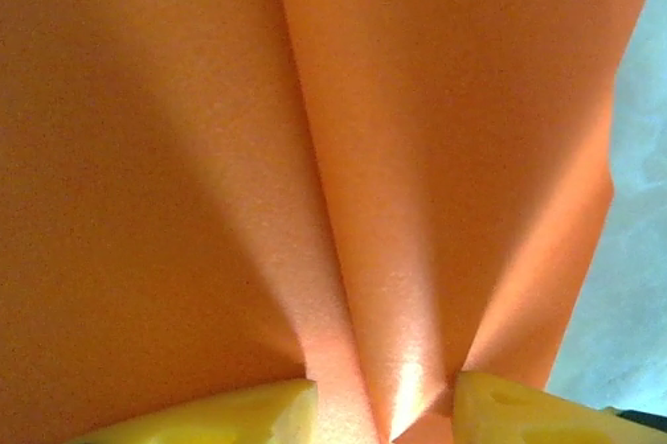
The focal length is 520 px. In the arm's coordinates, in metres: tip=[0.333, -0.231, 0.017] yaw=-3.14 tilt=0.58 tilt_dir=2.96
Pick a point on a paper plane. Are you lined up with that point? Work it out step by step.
Paper plane: at (196, 122)
Going straight down, the gripper lands at: (376, 395)
Offset right in the picture ≈ -0.021 m
Offset up in the picture ≈ 0.056 m
Picture right, in the arm's axes = (cos(yaw), sin(yaw)) = (cos(-3.14), sin(-3.14)) = (-1.000, -0.002)
Picture up, in the arm's axes = (-sin(yaw), cos(yaw)) = (0.002, -1.000)
Move = offset right × picture right + offset up × picture up = -0.021 × (-1.000, -0.002) + 0.056 × (0.002, -1.000) = (0.021, -0.056) m
New position = tip + move = (0.333, -0.231) + (0.021, -0.056) = (0.354, -0.287) m
Length of the move = √(0.021² + (-0.056)²) = 0.060 m
Lined up (within 0.02 m)? 0.060 ≥ 0.02, so no
